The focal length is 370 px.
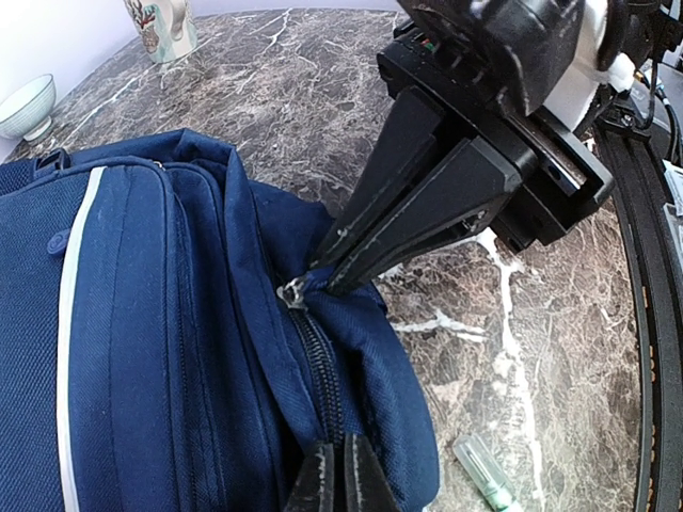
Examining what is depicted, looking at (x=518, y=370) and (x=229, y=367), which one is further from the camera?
(x=518, y=370)

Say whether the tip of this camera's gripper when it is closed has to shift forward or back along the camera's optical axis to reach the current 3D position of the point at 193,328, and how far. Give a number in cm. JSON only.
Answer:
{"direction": "forward", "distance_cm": 3.7}

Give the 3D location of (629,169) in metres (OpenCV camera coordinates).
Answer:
(0.270, -0.080, 0.250)

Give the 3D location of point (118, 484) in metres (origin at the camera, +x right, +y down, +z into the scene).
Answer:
(-0.073, 0.078, 0.094)

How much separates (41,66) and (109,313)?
55.8 cm

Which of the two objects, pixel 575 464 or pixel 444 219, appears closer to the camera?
pixel 444 219

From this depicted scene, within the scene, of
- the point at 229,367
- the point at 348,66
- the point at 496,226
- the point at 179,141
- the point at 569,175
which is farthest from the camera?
the point at 348,66

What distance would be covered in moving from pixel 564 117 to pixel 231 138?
26.9 centimetres

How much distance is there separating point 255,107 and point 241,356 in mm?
275

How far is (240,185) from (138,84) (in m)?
0.387

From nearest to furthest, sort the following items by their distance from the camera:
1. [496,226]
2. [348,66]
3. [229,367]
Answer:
[229,367], [496,226], [348,66]

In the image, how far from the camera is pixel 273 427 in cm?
10.8

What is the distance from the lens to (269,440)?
10.7cm

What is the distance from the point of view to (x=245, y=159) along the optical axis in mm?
283

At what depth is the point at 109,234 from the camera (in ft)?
0.476

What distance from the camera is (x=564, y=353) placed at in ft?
0.573

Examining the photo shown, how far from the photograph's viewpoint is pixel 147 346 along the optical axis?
11.7 centimetres

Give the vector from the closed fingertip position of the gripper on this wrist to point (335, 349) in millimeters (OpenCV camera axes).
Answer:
(-1, -25, 20)

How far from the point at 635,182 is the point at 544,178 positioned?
0.756 feet

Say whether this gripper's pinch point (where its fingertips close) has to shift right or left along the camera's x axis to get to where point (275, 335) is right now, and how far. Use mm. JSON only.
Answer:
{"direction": "left", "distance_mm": 20}

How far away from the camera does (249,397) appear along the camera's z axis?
11.5cm

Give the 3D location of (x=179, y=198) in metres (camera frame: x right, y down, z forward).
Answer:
(-0.073, -0.028, 0.164)

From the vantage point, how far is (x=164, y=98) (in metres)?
0.363

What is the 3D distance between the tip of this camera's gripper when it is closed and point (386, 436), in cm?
1.4

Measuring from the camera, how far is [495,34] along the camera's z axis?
0.141 feet
